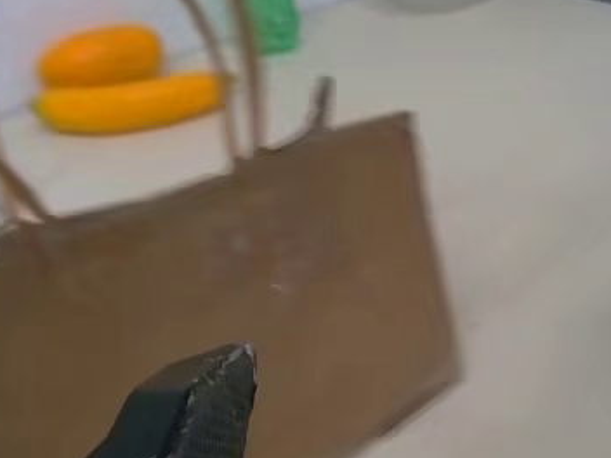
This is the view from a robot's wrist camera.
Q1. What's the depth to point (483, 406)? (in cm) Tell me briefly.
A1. Measured from the camera, point (483, 406) is 30.8 centimetres away.

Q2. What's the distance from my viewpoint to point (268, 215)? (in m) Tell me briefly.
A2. The z-distance from the camera to point (268, 215) is 0.253 metres.

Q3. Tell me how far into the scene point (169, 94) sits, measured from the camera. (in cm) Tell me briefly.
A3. The distance between the lens and point (169, 94) is 60.2 centimetres.

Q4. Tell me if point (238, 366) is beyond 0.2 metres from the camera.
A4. nope

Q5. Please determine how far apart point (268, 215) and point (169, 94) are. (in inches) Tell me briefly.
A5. Point (268, 215) and point (169, 94) sit about 14.9 inches from each other.

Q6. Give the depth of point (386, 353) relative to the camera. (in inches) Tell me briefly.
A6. The depth of point (386, 353) is 11.5 inches.

